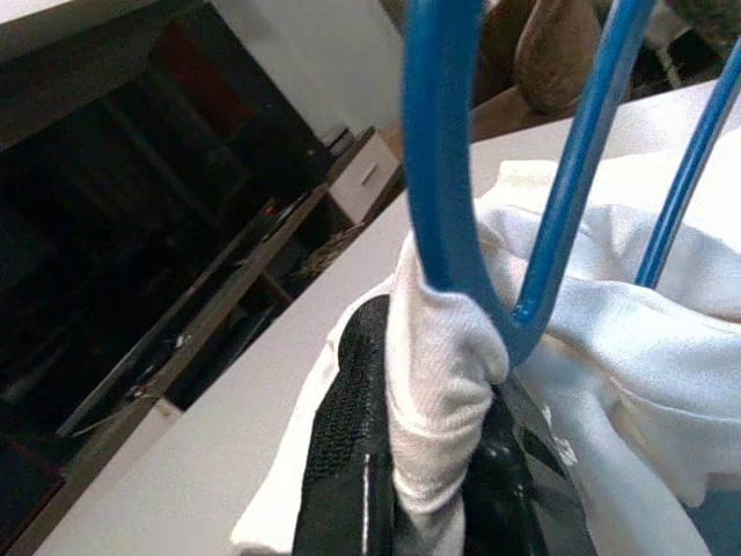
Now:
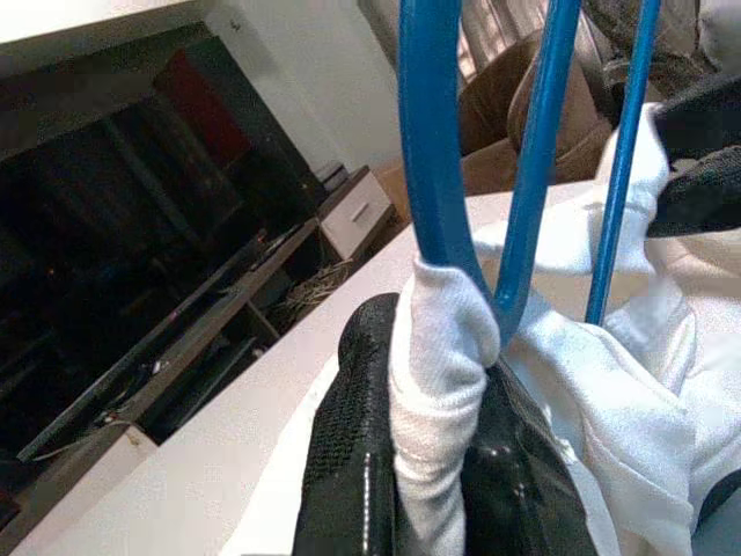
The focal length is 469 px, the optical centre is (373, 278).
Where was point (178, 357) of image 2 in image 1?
[199, 330]
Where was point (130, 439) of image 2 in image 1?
[159, 411]
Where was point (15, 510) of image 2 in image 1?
[60, 482]
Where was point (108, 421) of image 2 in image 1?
[137, 395]
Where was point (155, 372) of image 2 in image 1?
[179, 346]
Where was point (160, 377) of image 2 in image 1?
[184, 350]
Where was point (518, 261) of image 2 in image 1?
moved
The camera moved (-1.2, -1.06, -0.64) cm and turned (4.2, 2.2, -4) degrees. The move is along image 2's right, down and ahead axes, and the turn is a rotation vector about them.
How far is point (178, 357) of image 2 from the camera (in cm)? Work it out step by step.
In image 1: (199, 330)
Lens distortion: small
With the camera's turn undone = (199, 330) rotated by (-4.2, -2.2, 4) degrees = (172, 353)
Disparity in x = 172 - 178 = -6 px, too small to triangulate
Estimated depth ≈ 117.8 cm
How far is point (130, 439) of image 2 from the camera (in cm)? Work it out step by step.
In image 1: (159, 411)
Lens distortion: small
With the camera's turn undone = (159, 411) rotated by (-4.2, -2.2, 4) degrees = (121, 435)
Disparity in x = 121 - 130 = -9 px, too small to triangulate
Estimated depth ≈ 106.7 cm
